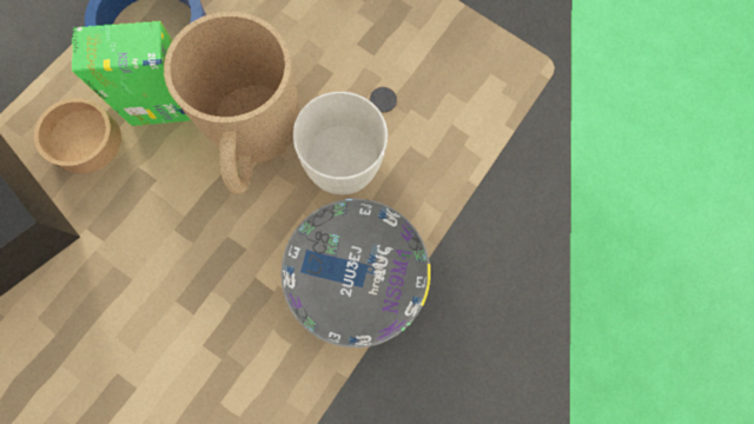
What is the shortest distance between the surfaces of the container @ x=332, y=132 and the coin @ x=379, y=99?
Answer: 2.5 centimeters
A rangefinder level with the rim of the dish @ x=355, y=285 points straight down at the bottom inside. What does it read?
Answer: 2.8 centimeters
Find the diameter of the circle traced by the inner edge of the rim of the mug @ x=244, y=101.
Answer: 7.3 centimeters
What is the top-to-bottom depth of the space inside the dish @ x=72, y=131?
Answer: 1.4 centimeters
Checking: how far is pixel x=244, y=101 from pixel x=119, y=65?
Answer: 10.2 centimeters
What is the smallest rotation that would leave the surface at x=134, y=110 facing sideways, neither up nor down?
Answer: 0°
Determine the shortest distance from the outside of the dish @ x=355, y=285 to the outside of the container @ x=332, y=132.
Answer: 0.8 centimeters
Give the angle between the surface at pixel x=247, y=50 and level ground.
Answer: 88°
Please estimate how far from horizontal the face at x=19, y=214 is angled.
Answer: 1°
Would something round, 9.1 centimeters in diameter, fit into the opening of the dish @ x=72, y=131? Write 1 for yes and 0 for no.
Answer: 0
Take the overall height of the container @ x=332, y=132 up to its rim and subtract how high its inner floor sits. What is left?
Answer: 4.9 centimeters
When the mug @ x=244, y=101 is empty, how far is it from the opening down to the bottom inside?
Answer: 8.3 centimeters
